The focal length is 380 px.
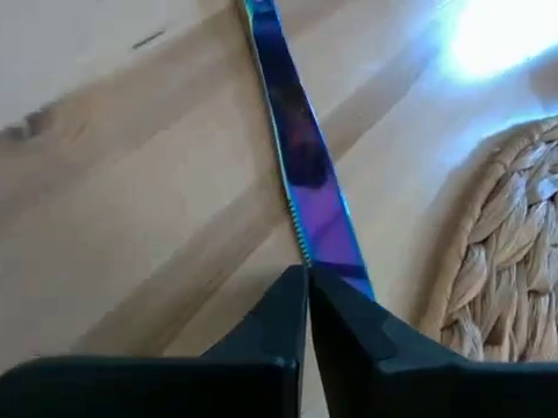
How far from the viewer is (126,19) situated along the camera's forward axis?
8.5 centimetres

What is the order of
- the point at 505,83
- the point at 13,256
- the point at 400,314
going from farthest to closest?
1. the point at 505,83
2. the point at 400,314
3. the point at 13,256

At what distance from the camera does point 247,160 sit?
9.6cm

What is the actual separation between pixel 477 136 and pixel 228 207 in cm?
11.4

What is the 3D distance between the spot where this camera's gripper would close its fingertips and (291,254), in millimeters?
12

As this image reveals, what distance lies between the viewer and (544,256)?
145mm

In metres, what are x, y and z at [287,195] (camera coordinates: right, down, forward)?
(0.002, -0.004, 0.101)

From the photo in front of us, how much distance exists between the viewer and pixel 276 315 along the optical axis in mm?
70

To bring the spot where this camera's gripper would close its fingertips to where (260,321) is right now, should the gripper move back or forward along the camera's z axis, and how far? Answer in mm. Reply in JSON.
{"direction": "back", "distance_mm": 42}

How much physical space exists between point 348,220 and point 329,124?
1.14 inches

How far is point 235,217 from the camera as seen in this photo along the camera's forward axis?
9.3cm

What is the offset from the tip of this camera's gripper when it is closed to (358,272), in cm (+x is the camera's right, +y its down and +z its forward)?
(1.7, -0.1, 0.1)

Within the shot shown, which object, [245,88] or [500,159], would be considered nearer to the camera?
[245,88]

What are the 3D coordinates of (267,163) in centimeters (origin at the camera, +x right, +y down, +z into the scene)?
(-0.3, -1.2, 10.0)

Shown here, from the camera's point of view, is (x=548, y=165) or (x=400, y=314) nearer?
(x=400, y=314)

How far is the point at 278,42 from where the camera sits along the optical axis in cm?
10.4

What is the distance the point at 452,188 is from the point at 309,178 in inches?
2.56

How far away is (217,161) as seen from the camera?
0.091m

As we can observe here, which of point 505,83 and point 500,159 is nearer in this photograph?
point 500,159

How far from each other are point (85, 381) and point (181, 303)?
51mm

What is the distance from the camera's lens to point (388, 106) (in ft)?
0.420

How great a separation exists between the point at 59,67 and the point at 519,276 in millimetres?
153

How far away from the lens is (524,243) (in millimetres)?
138

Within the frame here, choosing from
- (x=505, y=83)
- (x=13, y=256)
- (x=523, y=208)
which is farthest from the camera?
(x=505, y=83)

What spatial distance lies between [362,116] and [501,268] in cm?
7.1

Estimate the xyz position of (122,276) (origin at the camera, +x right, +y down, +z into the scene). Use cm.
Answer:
(-3.3, 1.4, 7.9)

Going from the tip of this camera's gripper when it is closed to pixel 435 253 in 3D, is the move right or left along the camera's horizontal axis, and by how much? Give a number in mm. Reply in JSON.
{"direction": "right", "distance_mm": 47}
